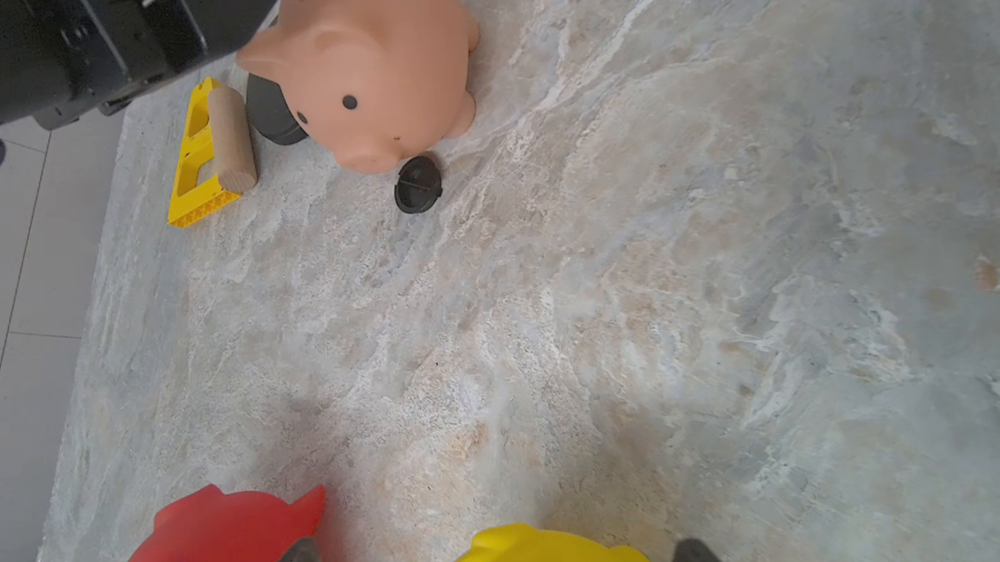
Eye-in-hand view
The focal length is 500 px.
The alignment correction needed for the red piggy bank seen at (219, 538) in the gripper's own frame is 14.8 centimeters left and 14.7 centimeters down.
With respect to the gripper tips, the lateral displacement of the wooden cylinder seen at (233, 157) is 22.3 centimeters left.
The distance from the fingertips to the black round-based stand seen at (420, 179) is 25.0 centimeters.
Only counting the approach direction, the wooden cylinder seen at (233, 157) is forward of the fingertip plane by 35.3 centimeters.
